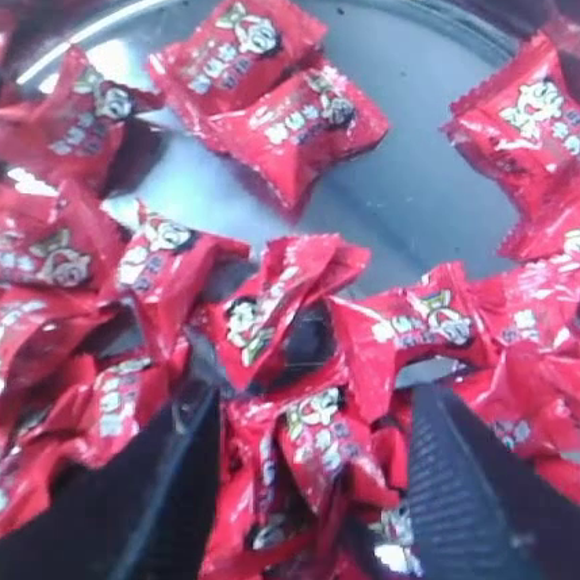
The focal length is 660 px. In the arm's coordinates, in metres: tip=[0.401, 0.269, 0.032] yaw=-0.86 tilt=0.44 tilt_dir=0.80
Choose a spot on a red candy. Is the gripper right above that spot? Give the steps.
Red candy: at (315, 121)
Spot straight below the gripper: (321, 407)
Offset right in the picture: about -0.003 m
Offset up in the picture: about 0.066 m
Picture right, in the arm's axes = (cos(yaw), sin(yaw)) = (cos(-0.86), sin(-0.86)) = (0.652, -0.758)
Picture up, in the arm's axes = (-sin(yaw), cos(yaw)) = (0.758, 0.652)
Move = offset right * picture right + offset up * picture up = -0.003 * (0.652, -0.758) + 0.066 * (0.758, 0.652) = (0.048, 0.045) m
Target = tip + move = (0.401, 0.269) + (0.048, 0.045) = (0.449, 0.314) m
Length of the move = sqrt(0.048^2 + 0.045^2) = 0.066 m
Lined up (within 0.02 m)? 0.066 >= 0.02, so no
